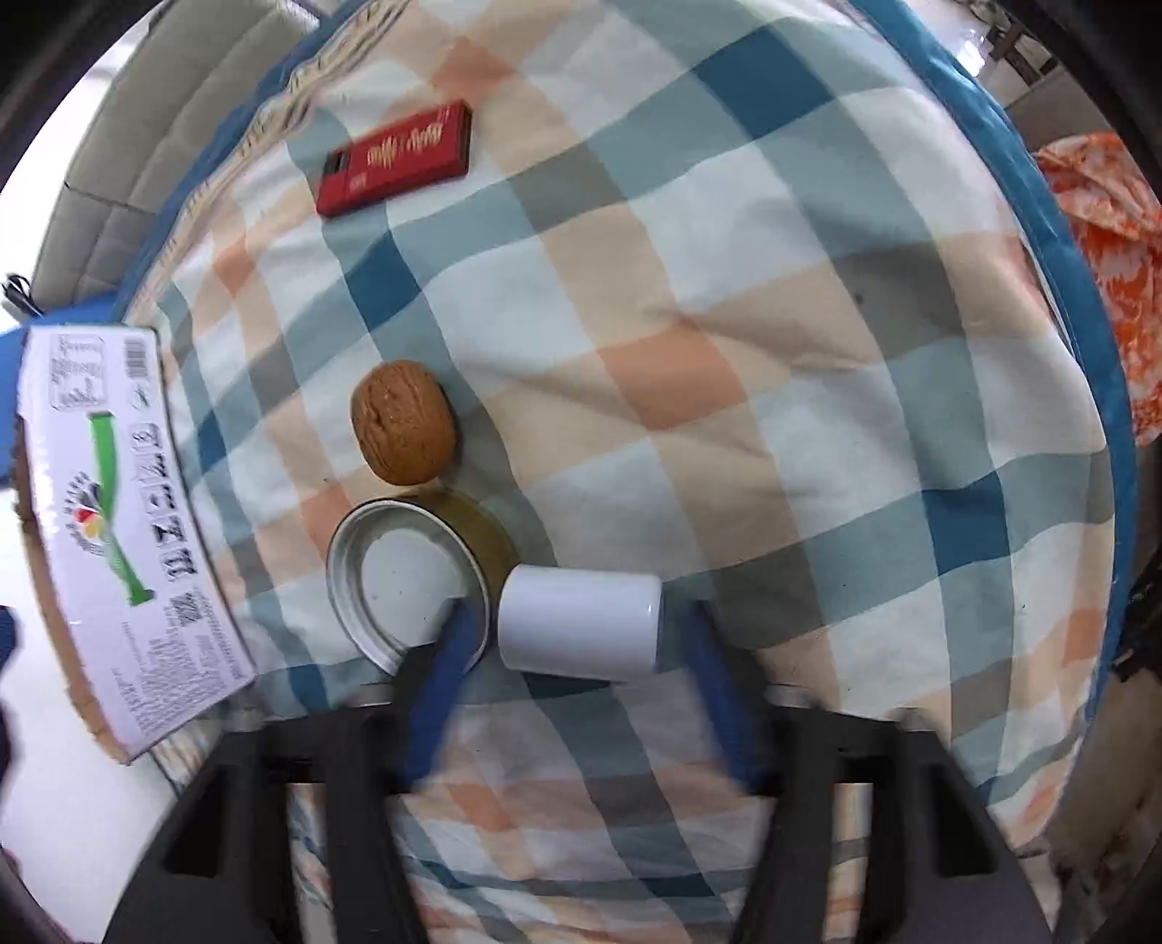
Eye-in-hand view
> If the white cylinder at pixel (581, 622) tows the silver-rimmed lid behind it, which way is the pair heading in the image, right or left?
right
> Turning the photo upside down by flipping it top to bottom, on which side would the brown walnut appear, right or left?
left
> Which direction should a lid resting on the white cylinder at pixel (581, 622) be shifted in the image to cover the silver-rimmed lid instead, left or right?
left
> To move the brown walnut to the centre of the picture, should it be slid right or left?
right
